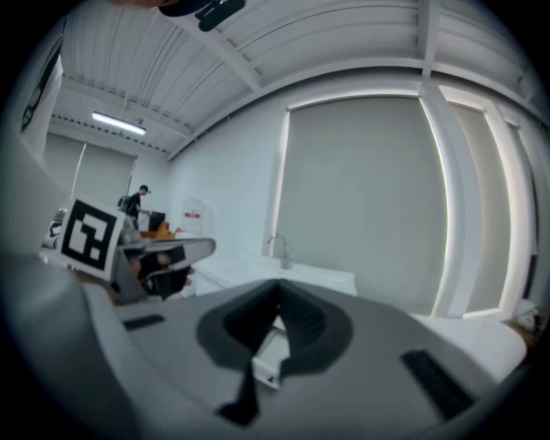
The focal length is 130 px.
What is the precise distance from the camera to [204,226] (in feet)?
5.532

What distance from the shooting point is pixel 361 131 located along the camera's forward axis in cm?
93.2

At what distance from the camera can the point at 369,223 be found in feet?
2.871

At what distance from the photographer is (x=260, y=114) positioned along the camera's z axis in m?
1.364

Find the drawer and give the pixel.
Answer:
[269,354]

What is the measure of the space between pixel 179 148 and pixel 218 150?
6.532 feet

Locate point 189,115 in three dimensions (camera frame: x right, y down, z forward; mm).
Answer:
(-1649, -1919, 1747)

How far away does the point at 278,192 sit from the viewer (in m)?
1.275

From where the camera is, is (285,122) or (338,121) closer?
(338,121)

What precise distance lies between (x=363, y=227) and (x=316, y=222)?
37.8 centimetres

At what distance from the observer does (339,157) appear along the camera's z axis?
1.025 meters

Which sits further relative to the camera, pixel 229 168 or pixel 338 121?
pixel 229 168

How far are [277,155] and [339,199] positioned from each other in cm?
73.8

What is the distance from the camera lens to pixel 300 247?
1139 millimetres

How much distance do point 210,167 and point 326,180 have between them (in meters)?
1.671

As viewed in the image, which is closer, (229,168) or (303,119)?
(303,119)

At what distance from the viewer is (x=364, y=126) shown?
0.914 meters

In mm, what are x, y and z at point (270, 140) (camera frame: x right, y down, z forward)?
(-82, -814, 1229)
